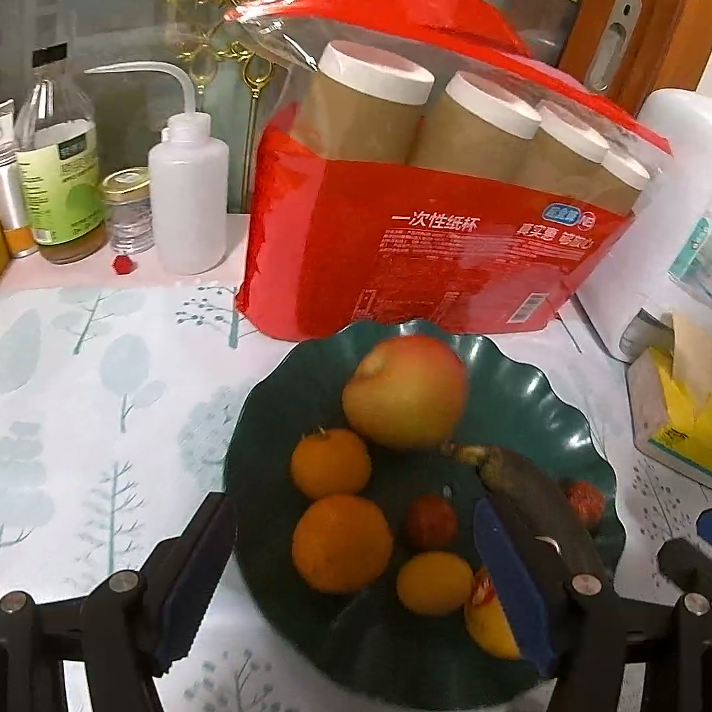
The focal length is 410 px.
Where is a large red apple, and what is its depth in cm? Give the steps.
Pixel: (406, 391)
Opposite edges: (381, 445), (434, 338)
Size in the image = sqrt((434 - 381)^2 + (445 - 338)^2) = 119 px
Physical size: about 6.4 cm
Depth = focal length * physical size / size in the image = 410 * 6.4 / 119 = 22.1 cm
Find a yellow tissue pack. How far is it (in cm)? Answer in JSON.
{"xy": [682, 419], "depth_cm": 26.3}
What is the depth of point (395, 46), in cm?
14.2
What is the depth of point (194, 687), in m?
0.148
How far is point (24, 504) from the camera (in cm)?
17.6
